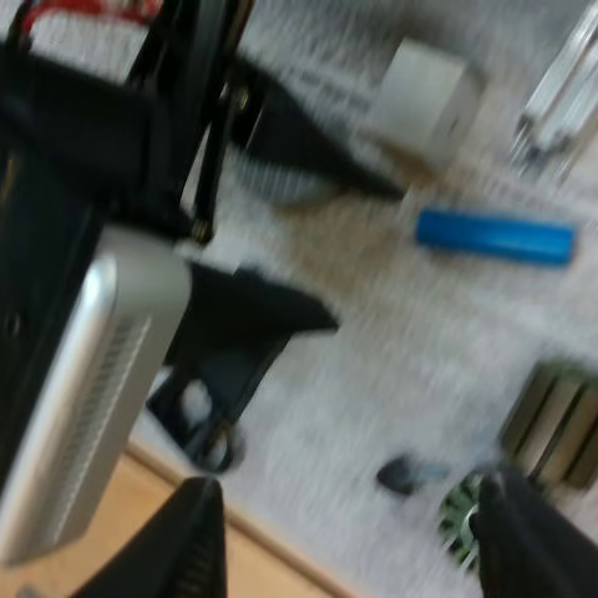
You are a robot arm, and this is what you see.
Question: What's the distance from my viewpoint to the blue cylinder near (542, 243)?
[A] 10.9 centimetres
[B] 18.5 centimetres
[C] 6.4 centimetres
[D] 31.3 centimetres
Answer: [D]

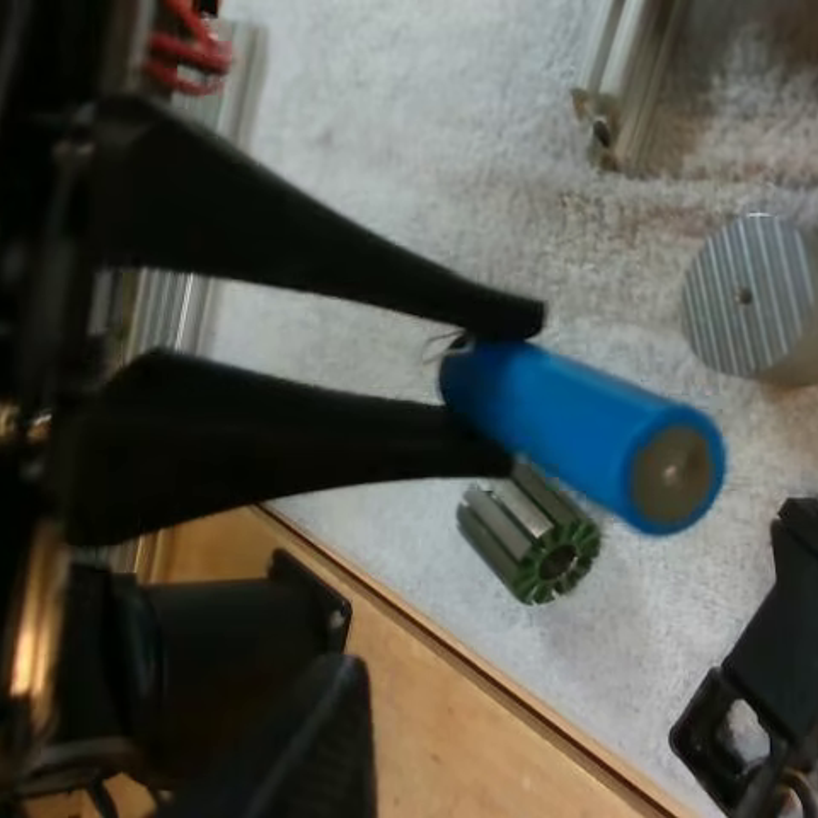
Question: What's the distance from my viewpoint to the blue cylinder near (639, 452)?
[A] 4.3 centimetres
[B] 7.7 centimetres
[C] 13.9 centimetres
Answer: [C]

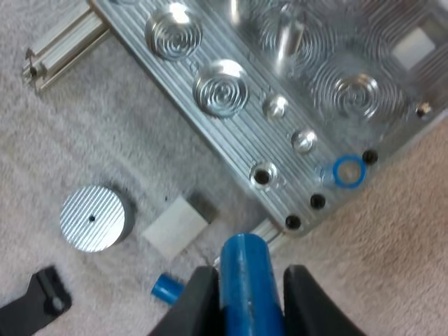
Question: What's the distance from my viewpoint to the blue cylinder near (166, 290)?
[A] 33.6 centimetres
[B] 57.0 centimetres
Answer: [A]

